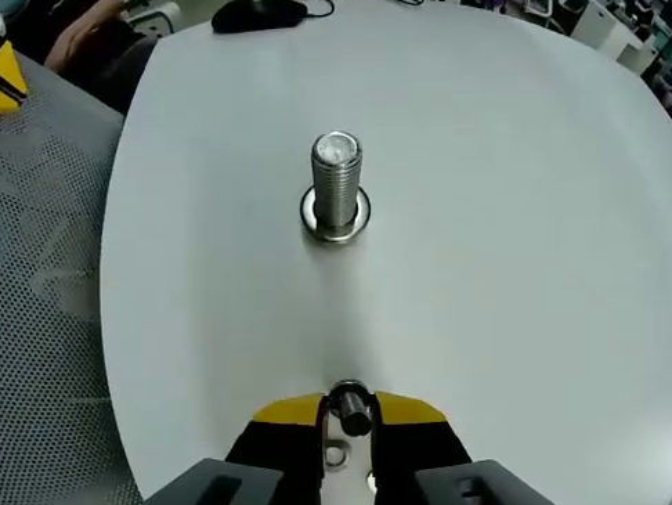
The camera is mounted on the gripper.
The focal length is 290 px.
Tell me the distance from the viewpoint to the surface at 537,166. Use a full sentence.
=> The estimated depth of the surface at 537,166 from the camera is 0.188 m.
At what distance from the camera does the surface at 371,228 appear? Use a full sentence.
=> The photo places the surface at 371,228 at a depth of 0.164 m.
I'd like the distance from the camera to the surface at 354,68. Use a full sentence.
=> Relative to the camera, the surface at 354,68 sits at a depth of 0.217 m.
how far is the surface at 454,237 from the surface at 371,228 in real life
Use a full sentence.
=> The surface at 371,228 and the surface at 454,237 are 0.050 m apart.
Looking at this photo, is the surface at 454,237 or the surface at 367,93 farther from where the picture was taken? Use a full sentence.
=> Depth comparison of the surface at 454,237 and the surface at 367,93: the farther is the surface at 367,93.
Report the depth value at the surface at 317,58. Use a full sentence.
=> Seen from the camera, the surface at 317,58 lies at a depth of 0.223 m.
